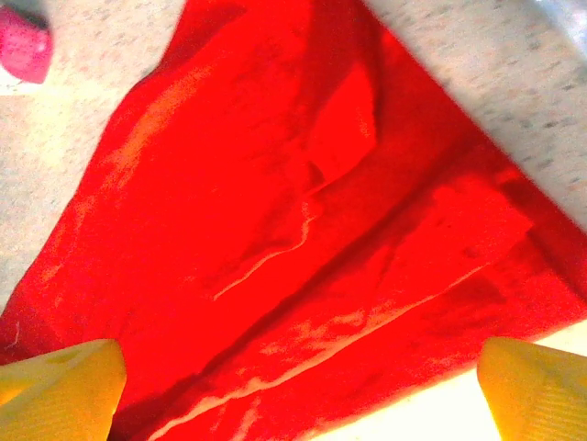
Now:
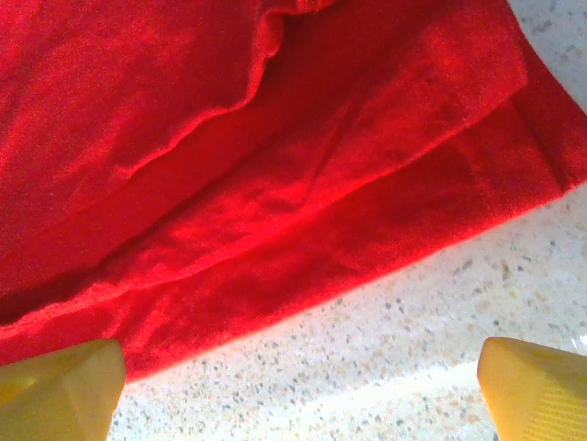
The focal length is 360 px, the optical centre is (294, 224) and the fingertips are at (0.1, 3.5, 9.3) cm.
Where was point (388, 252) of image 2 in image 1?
[442, 363]
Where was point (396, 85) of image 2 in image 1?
[420, 233]
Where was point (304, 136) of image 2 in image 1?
[351, 271]
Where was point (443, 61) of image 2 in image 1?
[456, 213]
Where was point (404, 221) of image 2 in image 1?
[451, 338]
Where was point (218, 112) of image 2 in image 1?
[279, 252]
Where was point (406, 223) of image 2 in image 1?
[454, 339]
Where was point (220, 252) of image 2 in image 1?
[302, 365]
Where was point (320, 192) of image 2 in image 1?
[375, 317]
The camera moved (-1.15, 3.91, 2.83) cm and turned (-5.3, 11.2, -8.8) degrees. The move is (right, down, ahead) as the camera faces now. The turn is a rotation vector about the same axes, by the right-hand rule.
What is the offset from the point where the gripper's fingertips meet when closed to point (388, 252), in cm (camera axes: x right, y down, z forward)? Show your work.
Match in image 1: (442, 363)
Lens distortion: small
Without the rotation = (442, 363) rotated by (5.3, -11.2, 8.8) degrees = (344, 334)
Disparity in y = 334 - 252 = 82 px
Pixels from centre = 334 - 224 = 110 px
Depth = (focal length * move down - pixels from centre * move ahead) / disparity = (360 * 3.91 - 110 * 2.83) / 82 = (1407.6 - 311.3) / 82 = 1096.3 / 82 = 13.4 cm
Right of the camera = (x - centre x) * depth / focal length = (388 - 294) * 13.4 / 360 = 3.5 cm
Down from the camera = (y - centre y) * depth / focal length = (252 - 224) * 13.4 / 360 = 1.0 cm
Offset = (right, down, depth) - fingertips = (3.5, 1.0, 13.4) - (0.1, 3.5, 9.3) = (3.4, -2.5, 4.1) cm
Would the fingertips close on that exact spot? no
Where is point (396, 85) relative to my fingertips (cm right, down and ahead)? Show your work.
Match in image 1: (420, 233)
Lens distortion: small
Without the rotation = (420, 233) rotated by (5.3, -11.2, 8.8) degrees = (345, 213)
Disparity in y = 213 - 85 = 128 px
Pixels from centre = 213 - 224 = -11 px
Depth = (focal length * move down - pixels from centre * move ahead) / disparity = (360 * 3.91 - (-11) * 2.83) / 128 = (1407.6 - (-31.13)) / 128 = 1438.73 / 128 = 11.2 cm
Right of the camera = (x - centre x) * depth / focal length = (396 - 294) * 11.2 / 360 = 3.2 cm
Down from the camera = (y - centre y) * depth / focal length = (85 - 224) * 11.2 / 360 = -4.3 cm
Offset = (right, down, depth) - fingertips = (3.2, -4.3, 11.2) - (0.1, 3.5, 9.3) = (3.1, -7.8, 1.9) cm
Would the fingertips close on that exact spot? no
